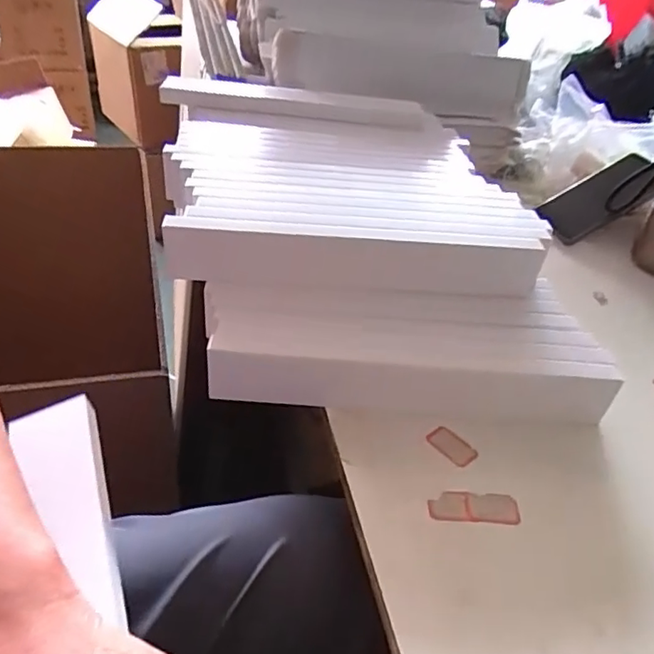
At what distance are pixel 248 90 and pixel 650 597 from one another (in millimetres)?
628

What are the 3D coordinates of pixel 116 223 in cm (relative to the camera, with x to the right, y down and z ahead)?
(-40.0, -19.7, 108.1)

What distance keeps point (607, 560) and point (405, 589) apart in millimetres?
133

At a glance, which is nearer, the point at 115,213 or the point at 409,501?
the point at 409,501

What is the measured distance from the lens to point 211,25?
3.415 ft

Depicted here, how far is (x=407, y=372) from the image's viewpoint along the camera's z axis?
1.384 ft

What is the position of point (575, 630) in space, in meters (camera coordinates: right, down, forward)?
(0.143, 0.174, 0.327)

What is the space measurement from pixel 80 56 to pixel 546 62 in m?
1.94

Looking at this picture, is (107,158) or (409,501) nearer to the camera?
(409,501)

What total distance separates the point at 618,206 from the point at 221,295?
1.587ft

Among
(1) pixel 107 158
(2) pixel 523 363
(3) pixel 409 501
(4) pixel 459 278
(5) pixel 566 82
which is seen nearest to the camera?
(3) pixel 409 501

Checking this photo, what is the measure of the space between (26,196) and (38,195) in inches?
0.95

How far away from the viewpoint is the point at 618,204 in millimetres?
664

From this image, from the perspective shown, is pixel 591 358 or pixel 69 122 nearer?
pixel 591 358

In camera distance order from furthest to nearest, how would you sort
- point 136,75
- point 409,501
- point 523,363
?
1. point 136,75
2. point 523,363
3. point 409,501

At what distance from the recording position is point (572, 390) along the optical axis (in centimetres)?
43.2

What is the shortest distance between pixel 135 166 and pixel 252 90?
1.413ft

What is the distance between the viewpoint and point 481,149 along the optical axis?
765mm

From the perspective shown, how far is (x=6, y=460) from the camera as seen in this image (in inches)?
10.79

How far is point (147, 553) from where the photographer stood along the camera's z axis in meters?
0.41

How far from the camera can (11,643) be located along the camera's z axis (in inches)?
8.37

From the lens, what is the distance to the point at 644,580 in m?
0.35

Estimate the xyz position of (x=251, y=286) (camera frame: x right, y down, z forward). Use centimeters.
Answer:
(-6.3, -3.4, 47.5)
